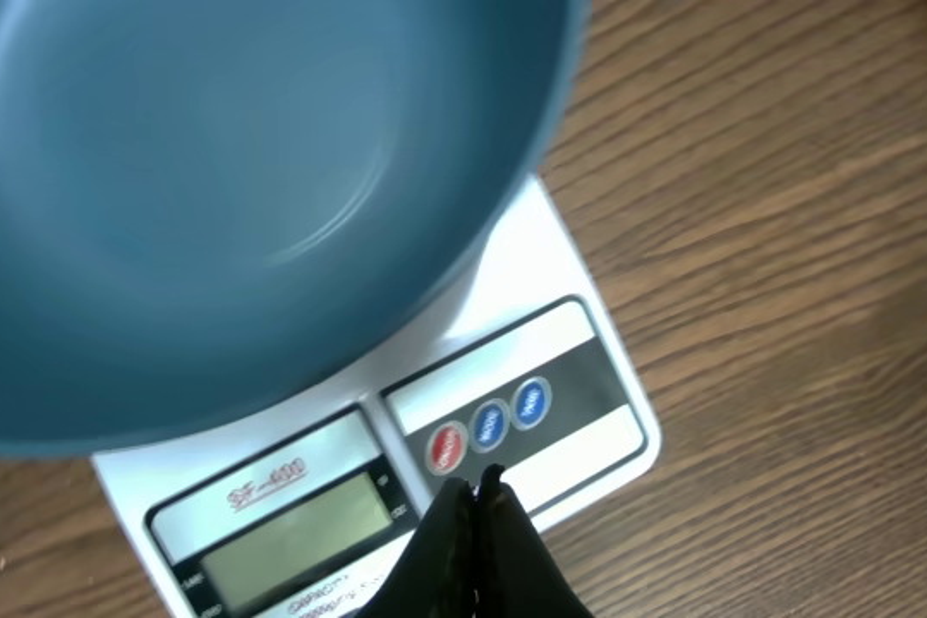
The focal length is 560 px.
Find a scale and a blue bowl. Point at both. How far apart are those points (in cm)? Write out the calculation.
Scale: pixel (560, 241), depth: about 17.3 cm
Blue bowl: pixel (227, 189), depth: about 14.8 cm
Offset across the image: about 9.3 cm
Depth offset = 17.3 - 14.8 = 2.5 cm
Total distance = sqrt(offset across the image^2 + depth offset^2) = sqrt(9.3^2 + 2.5^2) = 9.6 cm
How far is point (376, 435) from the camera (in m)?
0.163
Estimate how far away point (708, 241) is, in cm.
20.2
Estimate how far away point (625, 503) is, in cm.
18.9
